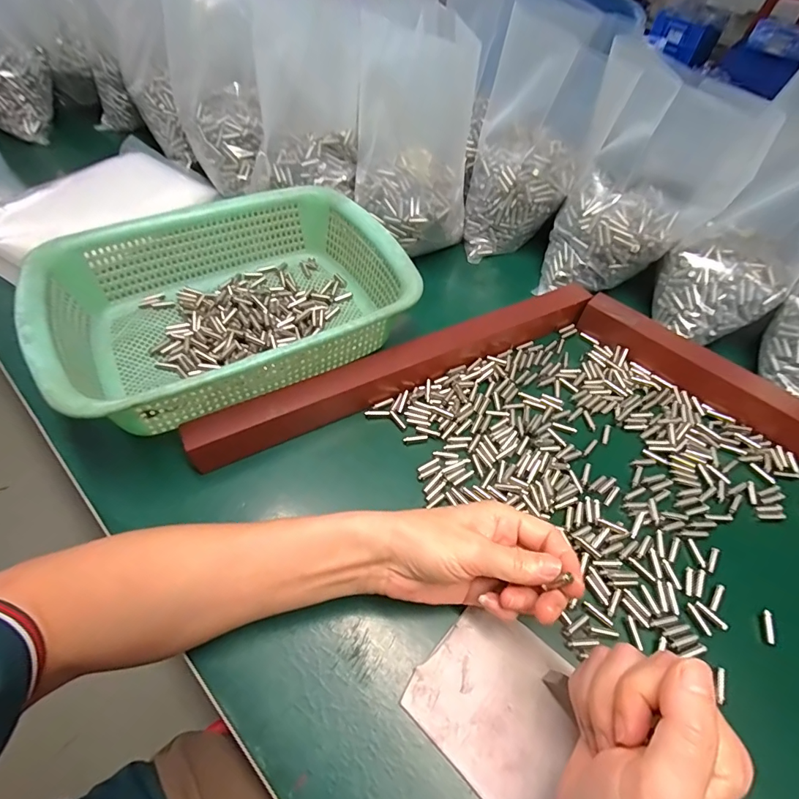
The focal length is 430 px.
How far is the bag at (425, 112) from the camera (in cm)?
45.4
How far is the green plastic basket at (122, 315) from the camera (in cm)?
39.4
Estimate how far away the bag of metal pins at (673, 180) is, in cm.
43.6
